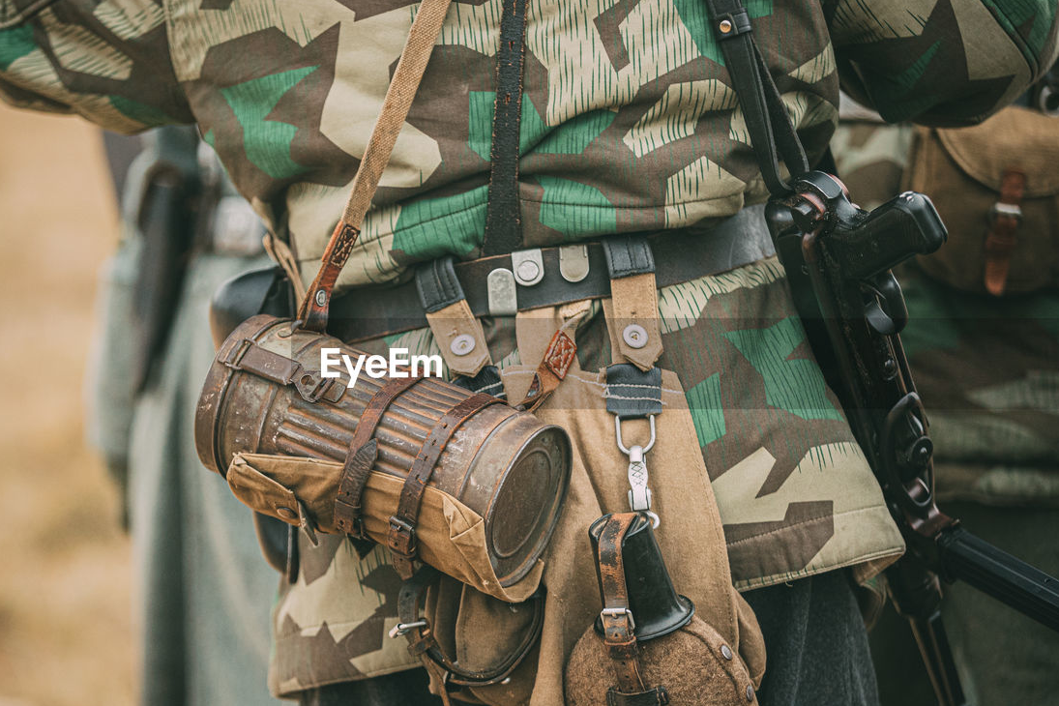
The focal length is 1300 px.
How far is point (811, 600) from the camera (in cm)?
95.4
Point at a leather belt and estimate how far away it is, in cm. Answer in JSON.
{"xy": [552, 286], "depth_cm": 92.3}
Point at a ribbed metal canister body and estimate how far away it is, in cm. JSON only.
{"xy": [326, 427], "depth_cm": 87.4}
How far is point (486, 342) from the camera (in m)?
0.93
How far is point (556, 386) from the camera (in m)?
0.91
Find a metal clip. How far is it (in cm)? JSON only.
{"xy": [638, 470], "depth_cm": 88.0}
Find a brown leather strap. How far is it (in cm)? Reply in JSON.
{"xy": [422, 476], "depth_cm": 83.9}
